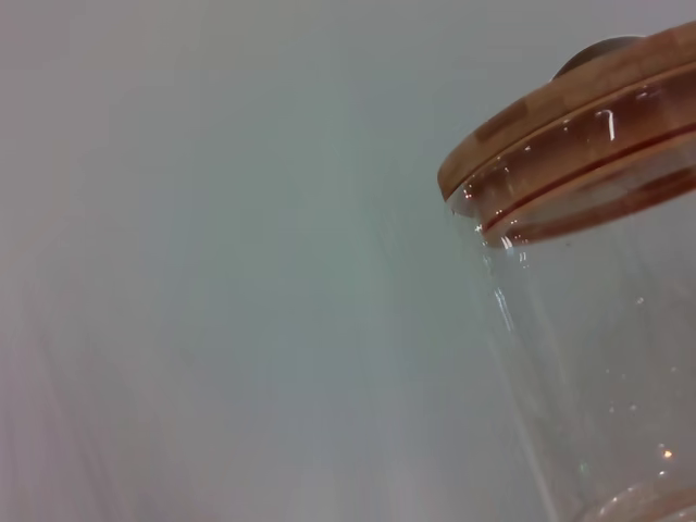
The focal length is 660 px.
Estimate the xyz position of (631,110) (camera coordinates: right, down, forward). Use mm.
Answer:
(89, -49, 214)

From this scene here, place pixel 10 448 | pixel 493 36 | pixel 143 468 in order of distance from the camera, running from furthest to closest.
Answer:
pixel 10 448, pixel 143 468, pixel 493 36

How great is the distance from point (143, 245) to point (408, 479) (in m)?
0.362

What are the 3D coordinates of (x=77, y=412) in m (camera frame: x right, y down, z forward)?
(-0.323, 0.174, 0.774)

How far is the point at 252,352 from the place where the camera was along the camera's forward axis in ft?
1.964

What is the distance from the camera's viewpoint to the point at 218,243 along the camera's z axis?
0.618 meters

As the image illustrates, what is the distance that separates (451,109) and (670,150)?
27.0 centimetres

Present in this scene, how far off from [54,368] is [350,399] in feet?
1.427

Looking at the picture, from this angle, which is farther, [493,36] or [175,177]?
[175,177]

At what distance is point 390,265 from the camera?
0.508m

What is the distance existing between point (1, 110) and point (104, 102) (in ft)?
0.638

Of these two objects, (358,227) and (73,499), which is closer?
(358,227)

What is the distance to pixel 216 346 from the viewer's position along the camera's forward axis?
62.8cm

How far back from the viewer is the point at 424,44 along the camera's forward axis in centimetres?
48.5

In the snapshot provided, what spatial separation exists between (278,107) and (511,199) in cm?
36.0

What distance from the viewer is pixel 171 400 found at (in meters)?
0.674

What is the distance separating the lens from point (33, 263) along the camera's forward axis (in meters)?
0.791

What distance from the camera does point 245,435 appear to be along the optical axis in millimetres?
612

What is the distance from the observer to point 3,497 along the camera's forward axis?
2.897ft

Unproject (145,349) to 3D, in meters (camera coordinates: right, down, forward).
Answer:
(-0.220, 0.090, 0.691)

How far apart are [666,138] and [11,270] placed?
2.623ft

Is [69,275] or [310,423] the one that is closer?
[310,423]

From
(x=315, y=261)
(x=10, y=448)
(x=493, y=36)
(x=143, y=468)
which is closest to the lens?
(x=493, y=36)
